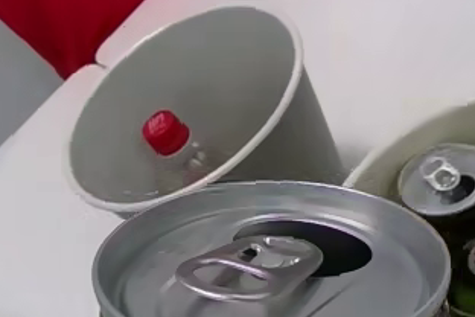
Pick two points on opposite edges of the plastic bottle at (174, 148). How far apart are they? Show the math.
Real size ≈ 3.1 cm
Endpoints: (161, 160), (191, 136)
Apparent size = √((191 - 161)² + (160 - 136)²) = 38 px
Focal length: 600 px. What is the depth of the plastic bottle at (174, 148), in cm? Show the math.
Depth = focal length · real size / apparent size = 600 · 3.1 / 38 = 48.9 cm
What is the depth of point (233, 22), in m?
0.51
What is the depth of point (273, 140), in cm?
40.3
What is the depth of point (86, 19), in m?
1.07
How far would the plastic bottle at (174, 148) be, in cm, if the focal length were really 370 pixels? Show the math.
Depth = focal length · real size / apparent size = 370 · 3.1 / 38 = 30.2 cm
